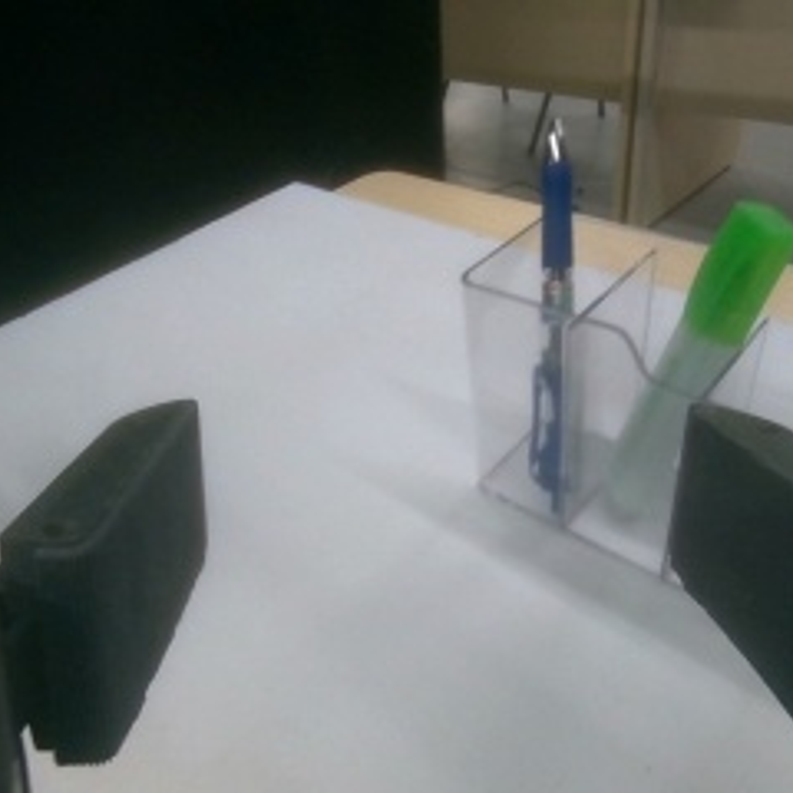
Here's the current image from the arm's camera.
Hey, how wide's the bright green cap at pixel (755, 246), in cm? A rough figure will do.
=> 2
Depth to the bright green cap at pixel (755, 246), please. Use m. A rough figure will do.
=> 0.21
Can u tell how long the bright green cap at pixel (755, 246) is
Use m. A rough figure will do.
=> 0.04
